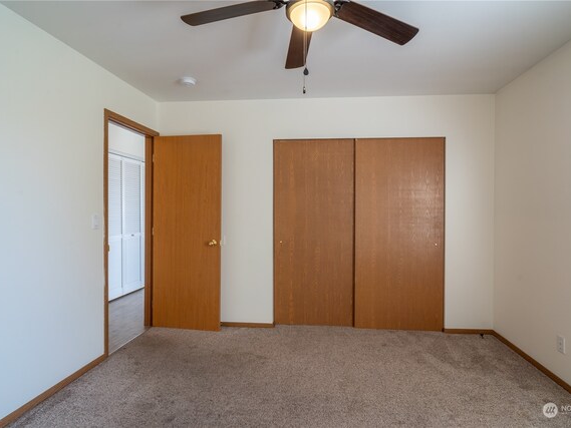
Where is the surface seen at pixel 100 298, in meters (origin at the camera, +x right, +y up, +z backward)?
(-1.52, -0.70, -2.44)

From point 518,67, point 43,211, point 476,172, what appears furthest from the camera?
point 476,172

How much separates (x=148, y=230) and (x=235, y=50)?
204 cm

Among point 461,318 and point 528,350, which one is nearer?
point 528,350

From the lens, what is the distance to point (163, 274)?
122 inches

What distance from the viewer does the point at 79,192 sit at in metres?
2.24

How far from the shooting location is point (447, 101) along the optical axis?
290cm

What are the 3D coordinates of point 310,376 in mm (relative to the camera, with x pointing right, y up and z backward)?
(193, -1227, -2174)

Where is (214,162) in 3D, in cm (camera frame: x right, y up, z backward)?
(-72, 52, -298)

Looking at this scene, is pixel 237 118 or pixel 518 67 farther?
pixel 237 118

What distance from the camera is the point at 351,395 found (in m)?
1.95

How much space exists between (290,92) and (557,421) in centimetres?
321

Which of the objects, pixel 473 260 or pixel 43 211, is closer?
pixel 43 211

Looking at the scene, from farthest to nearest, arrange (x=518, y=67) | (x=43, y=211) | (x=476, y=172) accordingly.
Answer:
1. (x=476, y=172)
2. (x=518, y=67)
3. (x=43, y=211)

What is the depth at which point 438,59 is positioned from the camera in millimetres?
2216

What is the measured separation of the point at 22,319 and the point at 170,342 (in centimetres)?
121

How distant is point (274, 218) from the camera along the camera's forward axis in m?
3.12

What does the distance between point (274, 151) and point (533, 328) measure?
2807 millimetres

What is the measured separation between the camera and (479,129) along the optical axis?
286 cm

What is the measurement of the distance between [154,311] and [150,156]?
65.1 inches

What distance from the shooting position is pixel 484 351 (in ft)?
8.27

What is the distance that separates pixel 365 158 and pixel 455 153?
2.97 feet

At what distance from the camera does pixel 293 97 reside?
307 centimetres
